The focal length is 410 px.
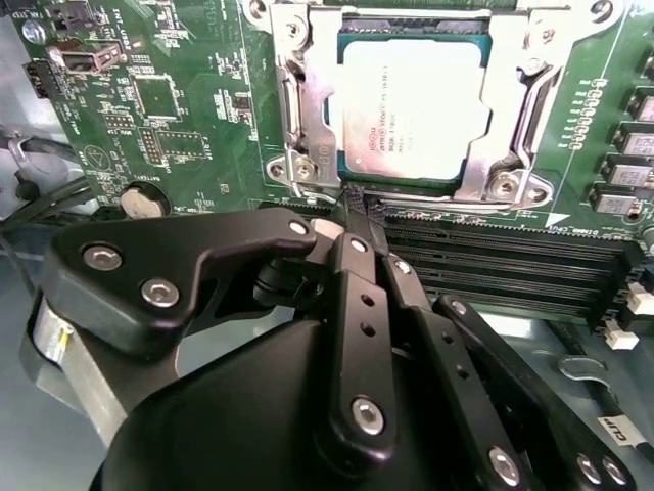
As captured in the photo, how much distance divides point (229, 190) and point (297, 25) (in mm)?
75

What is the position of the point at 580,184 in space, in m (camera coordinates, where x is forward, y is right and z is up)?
(0.133, 0.085, 0.019)

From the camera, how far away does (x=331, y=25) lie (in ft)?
0.377

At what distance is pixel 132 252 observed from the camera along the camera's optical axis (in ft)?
0.250

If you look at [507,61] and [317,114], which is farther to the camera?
[317,114]

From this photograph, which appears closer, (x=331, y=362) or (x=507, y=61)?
(x=331, y=362)

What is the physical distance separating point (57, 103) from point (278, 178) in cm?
9.6

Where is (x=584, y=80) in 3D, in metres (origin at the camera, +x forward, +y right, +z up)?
(0.114, 0.074, 0.046)

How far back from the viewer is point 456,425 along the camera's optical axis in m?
0.071

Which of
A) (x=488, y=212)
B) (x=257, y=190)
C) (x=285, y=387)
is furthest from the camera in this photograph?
(x=257, y=190)

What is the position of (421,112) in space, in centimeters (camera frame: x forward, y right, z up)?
(12.3, 2.9, 4.0)

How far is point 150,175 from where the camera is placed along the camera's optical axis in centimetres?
17.6

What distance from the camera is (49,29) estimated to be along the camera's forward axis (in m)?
0.143

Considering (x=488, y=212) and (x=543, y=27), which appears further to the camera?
(x=488, y=212)

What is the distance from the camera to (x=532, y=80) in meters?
0.113

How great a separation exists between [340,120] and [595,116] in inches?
3.00

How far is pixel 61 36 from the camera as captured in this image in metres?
0.137

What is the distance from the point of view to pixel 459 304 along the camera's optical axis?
4.86 inches

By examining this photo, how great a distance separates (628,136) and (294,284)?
10.4 centimetres

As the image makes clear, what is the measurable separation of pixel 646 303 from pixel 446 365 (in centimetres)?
9.6

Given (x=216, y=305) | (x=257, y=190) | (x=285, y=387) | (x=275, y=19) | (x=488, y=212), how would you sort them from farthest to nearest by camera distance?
(x=257, y=190)
(x=488, y=212)
(x=275, y=19)
(x=216, y=305)
(x=285, y=387)

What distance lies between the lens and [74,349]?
68mm
